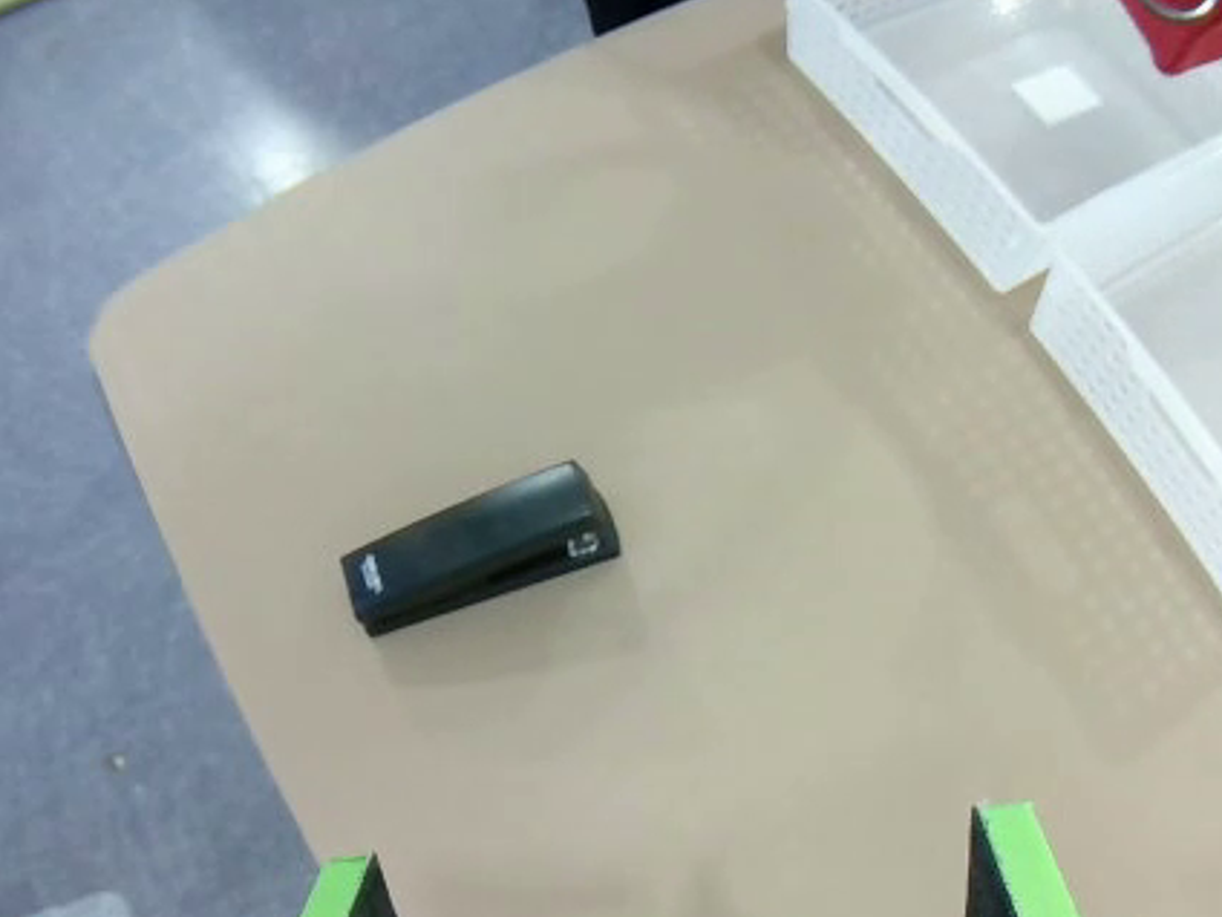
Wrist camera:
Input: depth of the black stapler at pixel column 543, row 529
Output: 16.8 inches.
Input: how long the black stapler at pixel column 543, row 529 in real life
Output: 4.5 inches.
